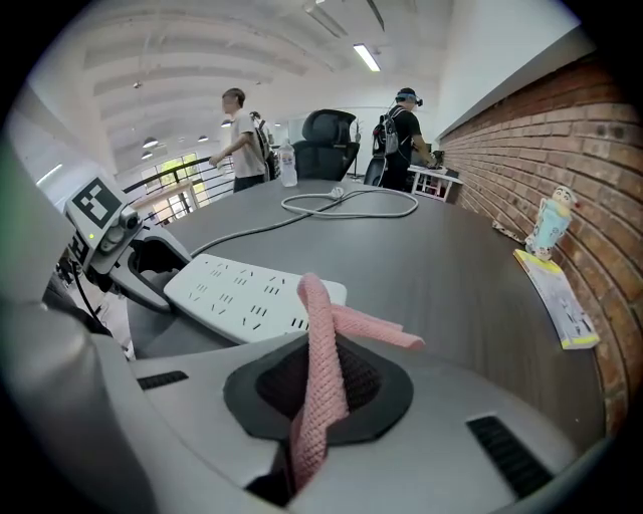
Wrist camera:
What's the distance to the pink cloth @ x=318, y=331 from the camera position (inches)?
3.4 in.

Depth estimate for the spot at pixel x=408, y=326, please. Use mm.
142 mm.

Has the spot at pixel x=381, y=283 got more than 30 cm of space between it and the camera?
No.

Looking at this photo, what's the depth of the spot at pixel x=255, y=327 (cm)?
11.5 cm.

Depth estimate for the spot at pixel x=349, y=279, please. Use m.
0.199 m.

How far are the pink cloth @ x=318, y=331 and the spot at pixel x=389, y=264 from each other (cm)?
17.2 cm.

